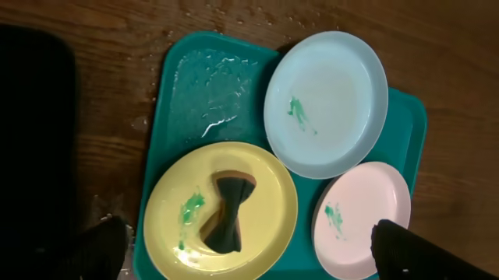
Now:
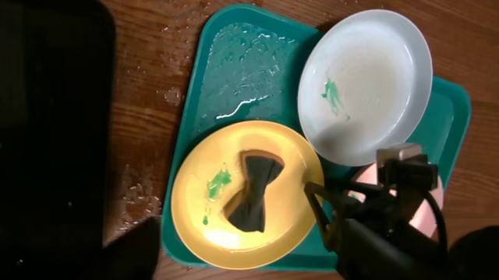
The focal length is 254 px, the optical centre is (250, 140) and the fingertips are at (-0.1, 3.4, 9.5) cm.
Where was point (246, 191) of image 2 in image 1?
[222, 212]
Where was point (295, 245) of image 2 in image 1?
[274, 261]
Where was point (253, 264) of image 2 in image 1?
out of view
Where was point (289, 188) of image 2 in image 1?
[263, 206]
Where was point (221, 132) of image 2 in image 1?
[191, 156]
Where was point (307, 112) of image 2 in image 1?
[275, 130]
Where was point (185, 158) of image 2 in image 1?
[156, 184]
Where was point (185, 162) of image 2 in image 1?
[157, 188]
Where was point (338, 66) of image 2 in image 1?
[301, 85]
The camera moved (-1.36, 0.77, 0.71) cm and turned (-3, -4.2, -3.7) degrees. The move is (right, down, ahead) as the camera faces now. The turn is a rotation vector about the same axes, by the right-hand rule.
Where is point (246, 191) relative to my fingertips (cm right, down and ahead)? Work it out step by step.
Match in image 1: (222, 212)
Lens distortion: small
Corrected for the turn = (222, 212) rotated by (3, 4.2, 3.7) degrees = (237, 196)
Parallax in x = 237 - 246 = -9 px, too small to triangulate
Depth by eye ≈ 31.1 cm
Right of the camera = (x - centre x) · depth / focal length = (246 - 250) · 31.1 / 254 = -0.5 cm
Down from the camera = (y - centre y) · depth / focal length = (191 - 140) · 31.1 / 254 = 6.2 cm
From the fingertips = (right, down, depth) - fingertips = (-0.5, 6.2, 31.1) - (-0.1, 3.4, 9.5) = (-0.4, 2.8, 21.6) cm
Is that point where the fingertips would close? no
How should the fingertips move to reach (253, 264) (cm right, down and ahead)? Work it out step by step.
Match in image 1: out of view, so can't triangulate
Depth by eye ≈ 32.0 cm
Right of the camera ≈ 0.3 cm
Down from the camera ≈ 15.8 cm
From the fingertips = (right, down, depth) - fingertips = (0.3, 15.8, 32.0) - (-0.1, 3.4, 9.5) = (0.4, 12.4, 22.5) cm
Is that point where the fingertips would close? no
